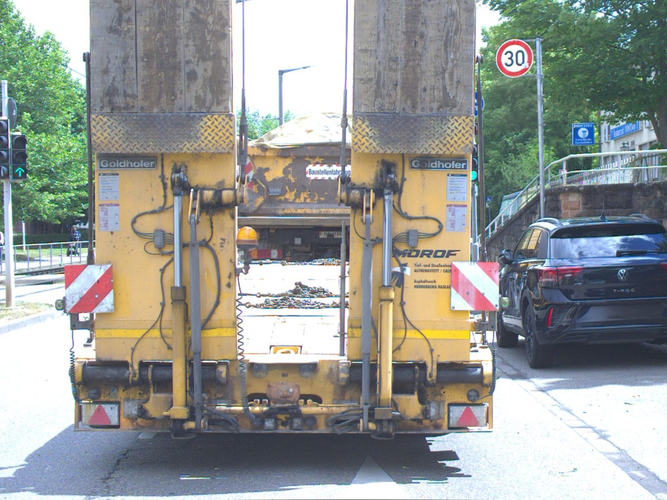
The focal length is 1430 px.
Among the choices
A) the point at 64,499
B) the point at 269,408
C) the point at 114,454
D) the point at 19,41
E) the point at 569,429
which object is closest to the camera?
the point at 64,499

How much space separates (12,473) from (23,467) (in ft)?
1.50

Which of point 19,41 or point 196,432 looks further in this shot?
point 19,41

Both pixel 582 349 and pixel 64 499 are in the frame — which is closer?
pixel 64 499

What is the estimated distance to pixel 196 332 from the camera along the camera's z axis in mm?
8354

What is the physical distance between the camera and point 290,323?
9.78m

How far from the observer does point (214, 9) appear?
26.9 ft

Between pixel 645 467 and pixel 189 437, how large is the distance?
2.90 metres

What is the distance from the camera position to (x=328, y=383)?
8.56m

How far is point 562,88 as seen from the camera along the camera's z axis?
26.1 m

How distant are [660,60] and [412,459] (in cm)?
1947

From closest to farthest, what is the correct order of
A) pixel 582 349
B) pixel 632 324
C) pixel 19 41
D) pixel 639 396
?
pixel 639 396 → pixel 632 324 → pixel 582 349 → pixel 19 41

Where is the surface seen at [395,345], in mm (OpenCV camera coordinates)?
(363, 553, 8329)

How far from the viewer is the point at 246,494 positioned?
812 centimetres

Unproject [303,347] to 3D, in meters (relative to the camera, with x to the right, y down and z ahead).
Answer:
(-0.19, 0.61, 9.03)

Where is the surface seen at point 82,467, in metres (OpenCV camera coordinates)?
(-1.52, 1.31, 8.67)

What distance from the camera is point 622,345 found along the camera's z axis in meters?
14.5

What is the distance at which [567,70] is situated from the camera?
982 inches

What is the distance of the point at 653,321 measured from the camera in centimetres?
1418

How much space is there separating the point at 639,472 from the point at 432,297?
5.83 ft

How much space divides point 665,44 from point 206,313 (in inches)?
674

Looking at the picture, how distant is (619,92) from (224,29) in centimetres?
1797

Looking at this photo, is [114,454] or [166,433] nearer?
[166,433]
